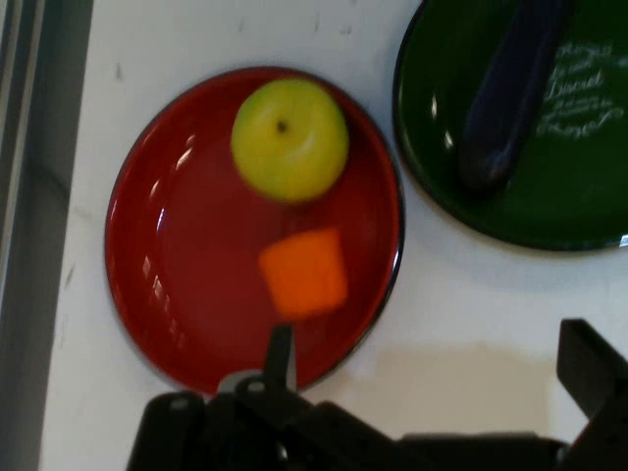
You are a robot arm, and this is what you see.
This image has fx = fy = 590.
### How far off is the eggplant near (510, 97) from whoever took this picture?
Approximately 38.4 centimeters.

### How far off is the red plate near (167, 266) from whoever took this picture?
Approximately 48.9 centimeters.

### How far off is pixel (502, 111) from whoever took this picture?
Approximately 38.4 centimeters.

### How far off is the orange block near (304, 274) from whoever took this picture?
Approximately 39.5 centimeters.

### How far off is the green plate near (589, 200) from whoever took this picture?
Approximately 39.0 centimeters.

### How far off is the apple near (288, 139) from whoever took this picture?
Approximately 40.2 centimeters.

